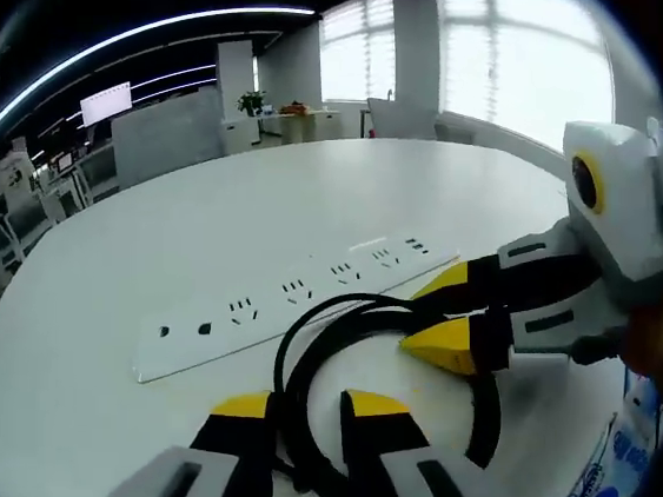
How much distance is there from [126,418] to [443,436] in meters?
0.19

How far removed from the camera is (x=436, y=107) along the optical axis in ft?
6.94

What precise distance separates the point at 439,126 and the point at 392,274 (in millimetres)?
2082

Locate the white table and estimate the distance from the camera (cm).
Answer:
(296, 190), 35.9 cm

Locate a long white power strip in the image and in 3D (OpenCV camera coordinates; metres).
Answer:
[296, 293], at (-0.026, 0.034, 0.183)

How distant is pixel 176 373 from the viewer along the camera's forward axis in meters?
0.12

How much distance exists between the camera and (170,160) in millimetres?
762

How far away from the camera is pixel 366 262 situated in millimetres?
216

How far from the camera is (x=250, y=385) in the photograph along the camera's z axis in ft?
0.39

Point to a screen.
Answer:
(106, 101)

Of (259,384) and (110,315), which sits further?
(110,315)

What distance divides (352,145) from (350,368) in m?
0.66

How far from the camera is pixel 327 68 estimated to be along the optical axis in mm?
3387

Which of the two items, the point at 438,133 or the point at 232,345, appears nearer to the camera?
the point at 232,345

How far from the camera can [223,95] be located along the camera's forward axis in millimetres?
4221

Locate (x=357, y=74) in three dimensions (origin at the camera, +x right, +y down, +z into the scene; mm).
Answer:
(414, -2507, 2931)

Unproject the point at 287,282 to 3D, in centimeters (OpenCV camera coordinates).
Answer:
(-3.4, 2.6, 19.3)

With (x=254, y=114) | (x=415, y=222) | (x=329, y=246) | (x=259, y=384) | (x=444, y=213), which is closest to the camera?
(x=259, y=384)

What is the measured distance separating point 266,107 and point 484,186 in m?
2.95

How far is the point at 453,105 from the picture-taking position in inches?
77.15
